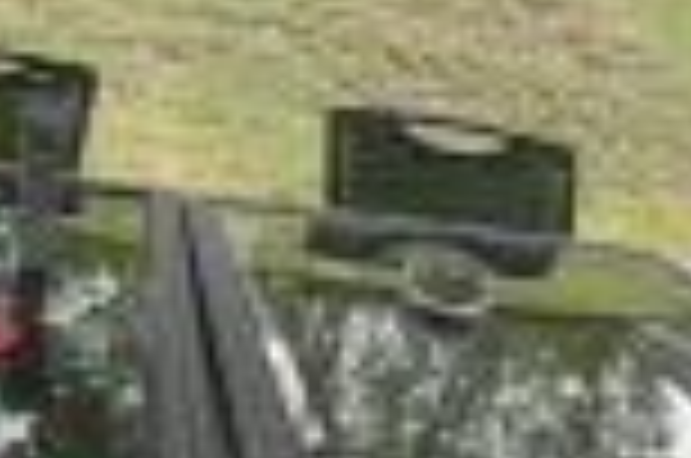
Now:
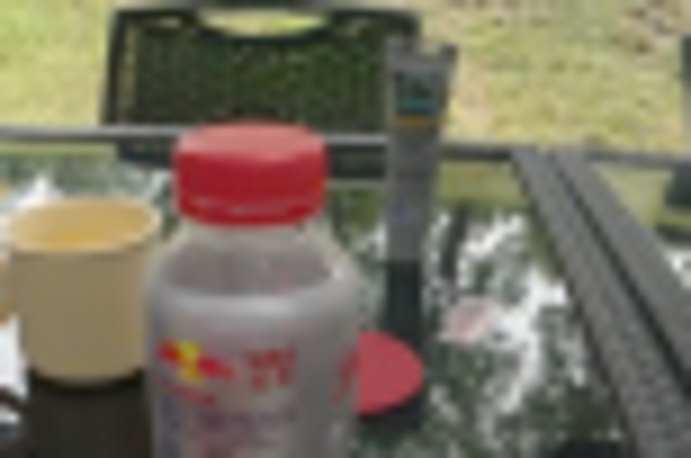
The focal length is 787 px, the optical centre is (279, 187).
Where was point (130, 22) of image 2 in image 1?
out of view
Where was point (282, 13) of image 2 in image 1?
out of view
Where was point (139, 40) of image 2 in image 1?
out of view
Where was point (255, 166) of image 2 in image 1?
out of view
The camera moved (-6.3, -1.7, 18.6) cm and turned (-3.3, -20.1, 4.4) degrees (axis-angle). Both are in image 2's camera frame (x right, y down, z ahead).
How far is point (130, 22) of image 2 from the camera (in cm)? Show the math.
Same point in image 1: out of view, so can't triangulate
Estimated depth ≈ 121.2 cm
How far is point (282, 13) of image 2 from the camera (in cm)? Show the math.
Same point in image 1: out of view, so can't triangulate
Estimated depth ≈ 118.5 cm
